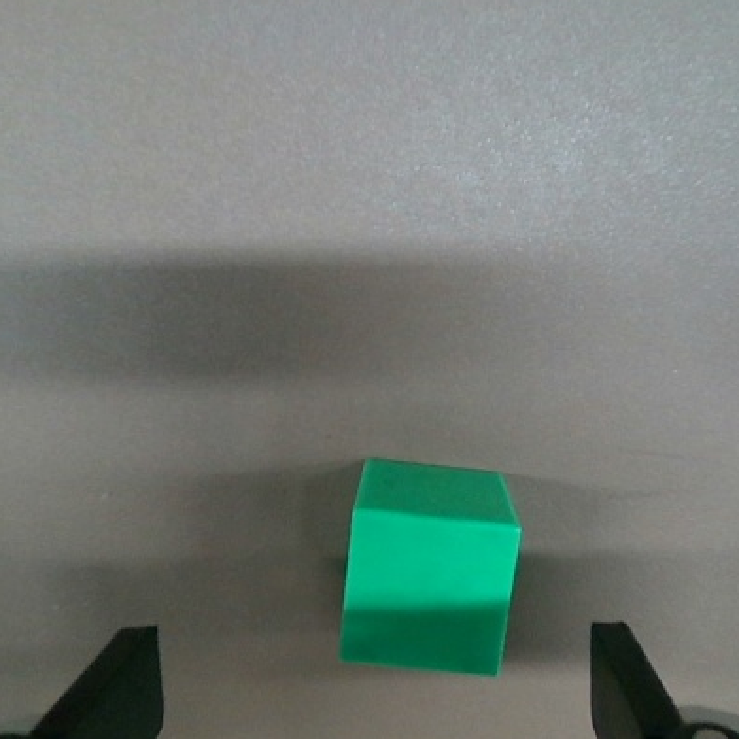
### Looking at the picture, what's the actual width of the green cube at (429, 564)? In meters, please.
0.033 m

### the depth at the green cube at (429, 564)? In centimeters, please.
14.1 cm

